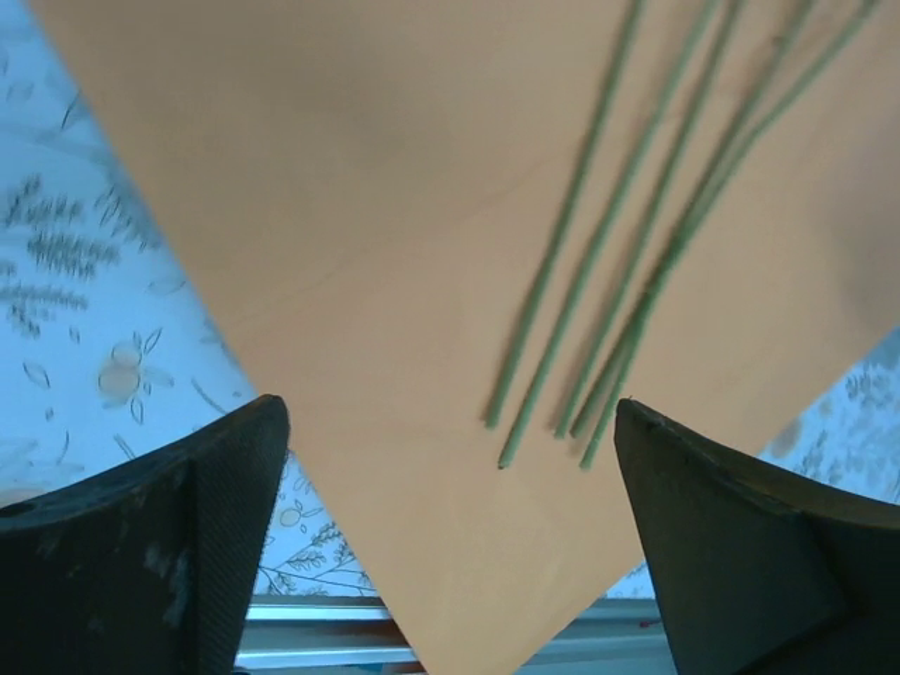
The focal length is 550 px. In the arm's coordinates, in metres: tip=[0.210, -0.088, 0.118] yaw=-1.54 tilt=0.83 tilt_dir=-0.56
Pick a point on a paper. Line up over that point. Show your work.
Paper: at (352, 168)
Spot straight below the gripper: (329, 342)
Offset right in the picture ~ 0.010 m
Offset up in the picture ~ 0.071 m
Picture right, in the arm's axes = (cos(yaw), sin(yaw)) = (cos(-1.54), sin(-1.54)) = (0.031, -1.000)
Picture up, in the arm's axes = (-sin(yaw), cos(yaw)) = (1.000, 0.031)
Move = offset right * picture right + offset up * picture up = 0.010 * (0.031, -1.000) + 0.071 * (1.000, 0.031) = (0.071, -0.008) m
Goal = tip + move = (0.210, -0.088) + (0.071, -0.008) = (0.281, -0.096) m
Distance to move = sqrt(0.071**2 + (-0.008)**2) = 0.071 m
Lined up before the move (within 0.02 m)? 0.071 >= 0.02, so no
